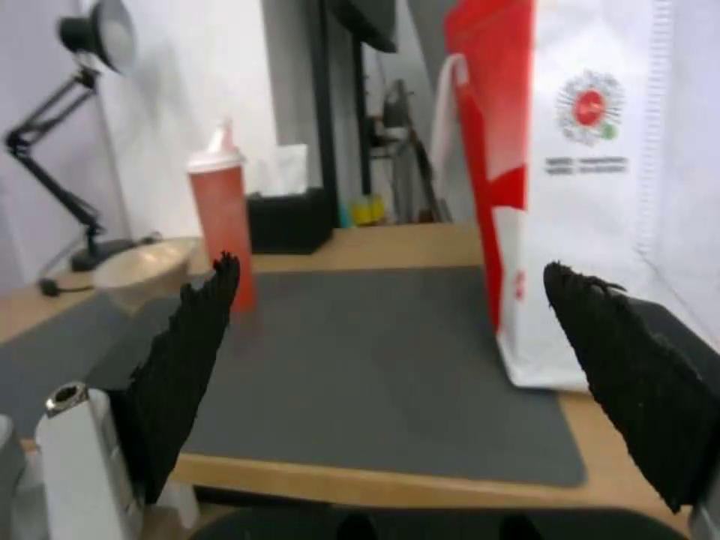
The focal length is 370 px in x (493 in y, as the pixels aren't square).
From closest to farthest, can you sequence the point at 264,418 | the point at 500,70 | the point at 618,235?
the point at 618,235 → the point at 500,70 → the point at 264,418

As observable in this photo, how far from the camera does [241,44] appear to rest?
928 mm

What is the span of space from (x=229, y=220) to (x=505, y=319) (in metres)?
0.40

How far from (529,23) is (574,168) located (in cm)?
10.0

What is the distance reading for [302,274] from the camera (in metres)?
0.72

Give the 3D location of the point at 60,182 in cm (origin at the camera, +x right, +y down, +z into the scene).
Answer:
(-92.1, -19.8, 110.7)

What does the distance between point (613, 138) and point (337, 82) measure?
1.11 meters

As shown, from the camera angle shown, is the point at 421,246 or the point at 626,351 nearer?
the point at 626,351

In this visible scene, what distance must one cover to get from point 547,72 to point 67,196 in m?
1.08

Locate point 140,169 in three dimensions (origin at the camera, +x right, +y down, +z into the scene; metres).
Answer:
(-0.654, -0.223, 1.076)

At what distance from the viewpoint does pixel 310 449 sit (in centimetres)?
33.1

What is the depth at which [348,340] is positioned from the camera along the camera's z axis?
483 mm

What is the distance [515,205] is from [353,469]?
0.747ft

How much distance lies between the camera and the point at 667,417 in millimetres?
76

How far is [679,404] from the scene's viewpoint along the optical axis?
0.238ft

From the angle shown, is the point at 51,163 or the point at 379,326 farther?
the point at 51,163

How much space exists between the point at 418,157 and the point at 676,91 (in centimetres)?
260.8

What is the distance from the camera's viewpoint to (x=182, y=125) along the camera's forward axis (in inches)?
39.94

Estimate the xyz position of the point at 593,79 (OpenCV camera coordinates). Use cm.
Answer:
(18.9, -11.5, 29.3)

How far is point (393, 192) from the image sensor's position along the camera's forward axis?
2.12 meters

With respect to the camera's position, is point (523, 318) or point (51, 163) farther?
point (51, 163)

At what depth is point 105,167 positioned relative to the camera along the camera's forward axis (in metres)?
1.07

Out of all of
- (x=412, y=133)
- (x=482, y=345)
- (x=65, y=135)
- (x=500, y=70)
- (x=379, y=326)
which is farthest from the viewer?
(x=412, y=133)
